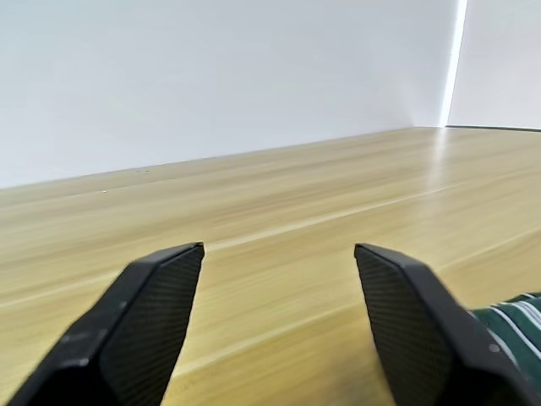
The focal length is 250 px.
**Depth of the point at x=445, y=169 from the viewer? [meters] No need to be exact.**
Depth: 0.40 m.

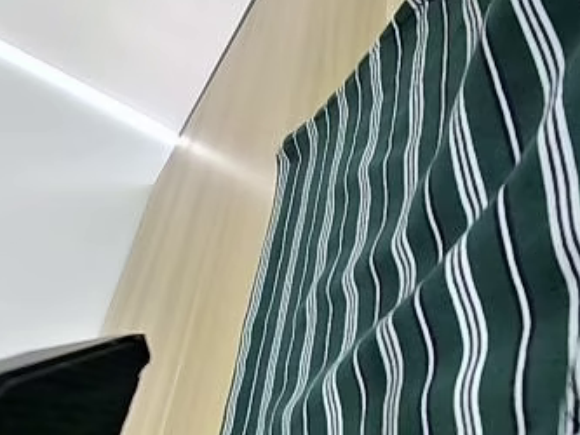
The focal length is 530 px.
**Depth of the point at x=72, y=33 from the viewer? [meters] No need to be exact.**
Depth: 0.90 m.

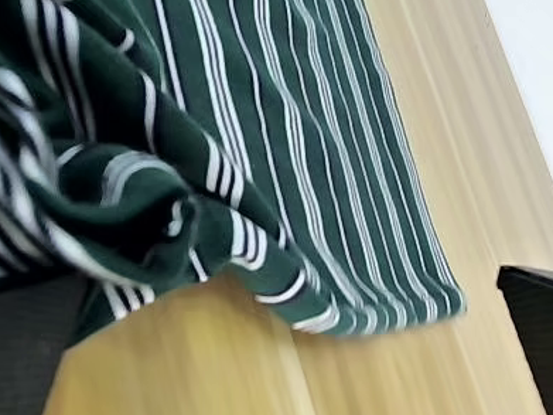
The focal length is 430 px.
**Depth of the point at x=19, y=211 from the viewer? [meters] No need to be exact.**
Depth: 0.07 m.

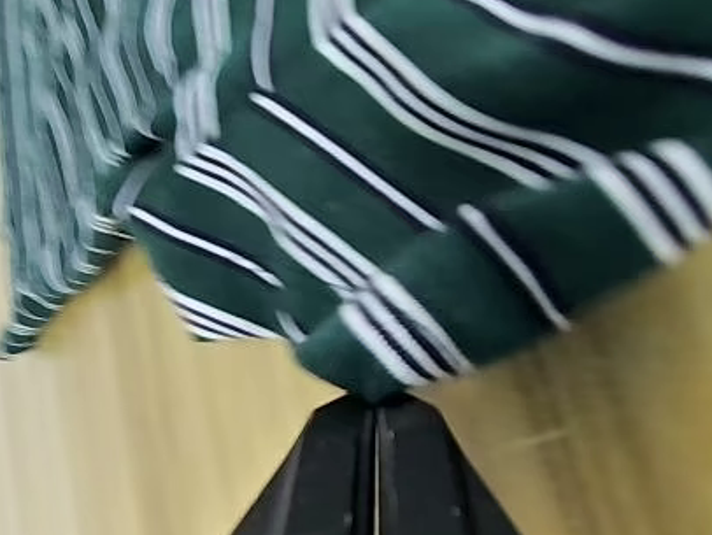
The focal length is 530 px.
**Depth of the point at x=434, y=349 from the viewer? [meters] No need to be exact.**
Depth: 0.09 m.

